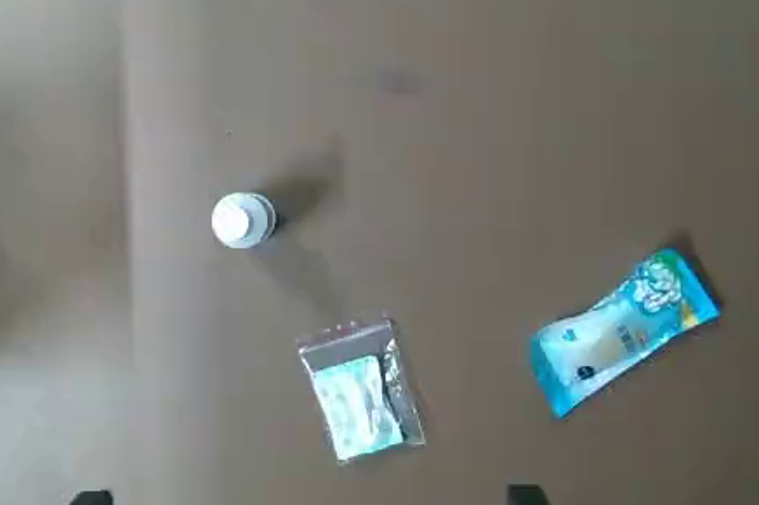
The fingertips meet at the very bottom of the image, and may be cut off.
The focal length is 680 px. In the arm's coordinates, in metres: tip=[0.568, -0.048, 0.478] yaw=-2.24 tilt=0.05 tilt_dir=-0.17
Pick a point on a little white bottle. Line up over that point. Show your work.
Little white bottle: pixel (242, 222)
Where the gripper would land: (357, 280)
Gap right in the picture ≈ -0.087 m
Gap up in the picture ≈ 0.056 m
Picture right, in the arm's axes = (cos(yaw), sin(yaw)) = (cos(-2.24), sin(-2.24)) = (-0.620, -0.784)
Picture up, in the arm's axes = (-sin(yaw), cos(yaw)) = (0.784, -0.620)
Move = gap right · picture right + gap up · picture up = -0.087 · (-0.620, -0.784) + 0.056 · (0.784, -0.620) = (0.098, 0.033) m
Target = tip + move = (0.568, -0.048) + (0.098, 0.033) = (0.666, -0.015) m
Length of the move = √(0.098² + 0.033²) = 0.103 m
Already lined up (within 0.02 m)? 0.103 ≥ 0.02, so no
